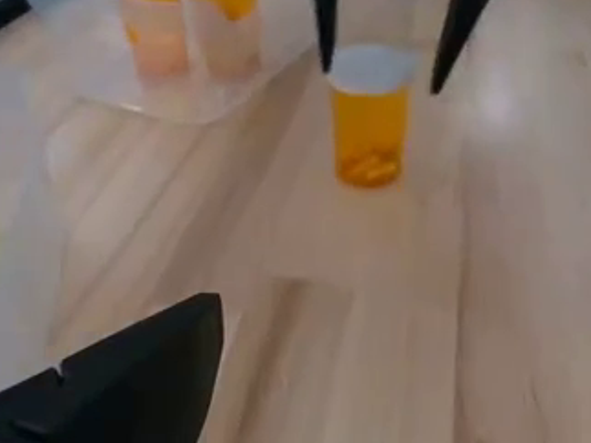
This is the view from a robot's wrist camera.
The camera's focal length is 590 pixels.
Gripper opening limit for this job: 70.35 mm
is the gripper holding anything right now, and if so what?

It doesn't look like it's holding anything; the tips at the top are open on either side of an orange bottle's lid.

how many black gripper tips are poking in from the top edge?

There are two black tips at the top edge.

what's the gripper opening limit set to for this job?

The gripper opening limit is 70.35 mm.

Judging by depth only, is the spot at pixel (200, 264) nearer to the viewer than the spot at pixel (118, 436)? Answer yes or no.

No.

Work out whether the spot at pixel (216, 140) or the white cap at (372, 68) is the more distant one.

spot at pixel (216, 140)

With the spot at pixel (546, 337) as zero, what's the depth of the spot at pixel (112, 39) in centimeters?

13.2

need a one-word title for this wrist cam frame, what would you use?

Medication

